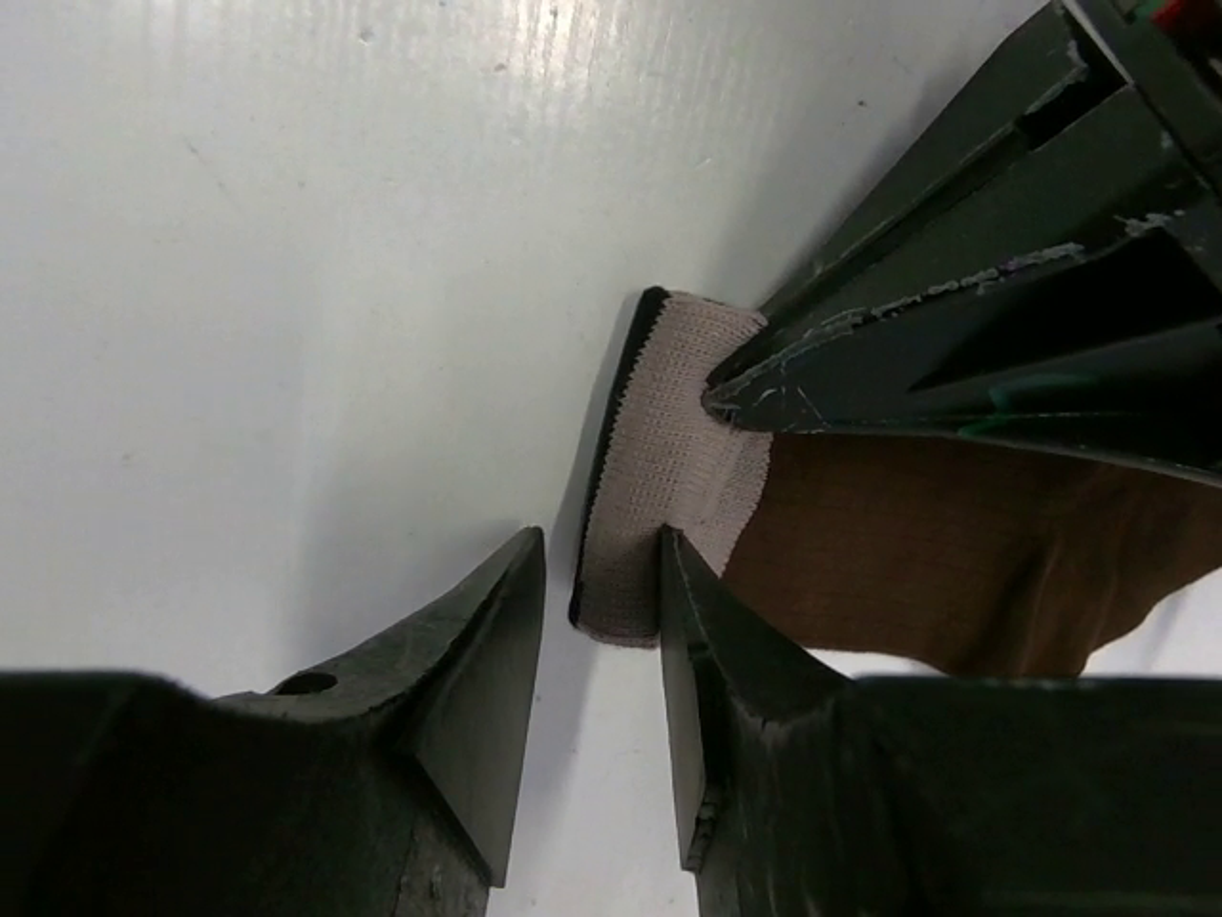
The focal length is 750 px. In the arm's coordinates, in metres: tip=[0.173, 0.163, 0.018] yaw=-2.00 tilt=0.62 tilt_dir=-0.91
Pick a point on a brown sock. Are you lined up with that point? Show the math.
Brown sock: pixel (969, 558)
Where the gripper would land, going straight down: (595, 541)
Error right in the image ≈ 0.104 m
Error up in the image ≈ -0.025 m
Image right, in the arm's axes = (cos(yaw), sin(yaw)) = (cos(-2.00), sin(-2.00)) = (-0.416, -0.909)
Image up, in the arm's axes = (-sin(yaw), cos(yaw)) = (0.909, -0.416)
Move = error right · image right + error up · image up = 0.104 · (-0.416, -0.909) + (-0.025) · (0.909, -0.416) = (-0.066, -0.084) m
Goal = tip + move = (0.173, 0.163) + (-0.066, -0.084) = (0.107, 0.079) m
Length of the move = √((-0.066)² + (-0.084)²) = 0.107 m
Lined up (within 0.02 m)? 0.107 ≥ 0.02, so no
